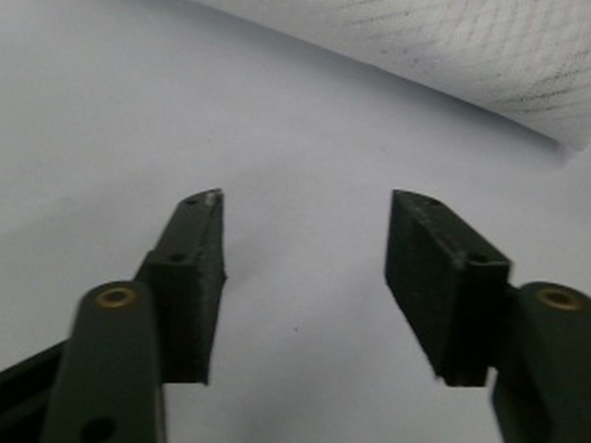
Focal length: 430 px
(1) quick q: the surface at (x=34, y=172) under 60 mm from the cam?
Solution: no
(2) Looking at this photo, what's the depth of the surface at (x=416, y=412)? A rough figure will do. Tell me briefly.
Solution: Roughly 138 mm from the viewpoint.
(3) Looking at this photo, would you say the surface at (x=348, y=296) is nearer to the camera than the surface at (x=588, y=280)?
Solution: yes
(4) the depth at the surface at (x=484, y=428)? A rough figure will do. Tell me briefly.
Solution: Roughly 143 mm from the viewpoint.
